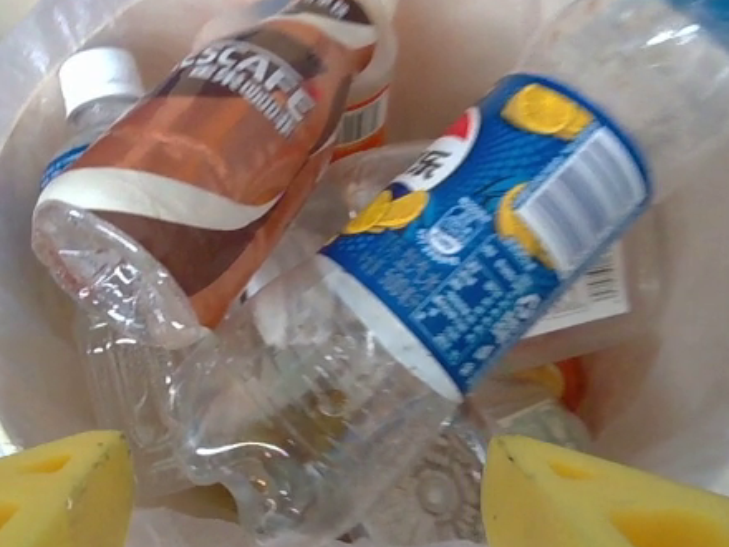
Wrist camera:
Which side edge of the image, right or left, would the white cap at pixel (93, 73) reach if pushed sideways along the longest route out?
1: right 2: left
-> 1: right
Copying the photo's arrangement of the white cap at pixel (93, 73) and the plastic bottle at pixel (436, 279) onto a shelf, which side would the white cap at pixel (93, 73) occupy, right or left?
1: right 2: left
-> 2: left
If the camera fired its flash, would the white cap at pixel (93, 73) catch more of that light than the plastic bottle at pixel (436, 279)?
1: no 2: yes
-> 1: no
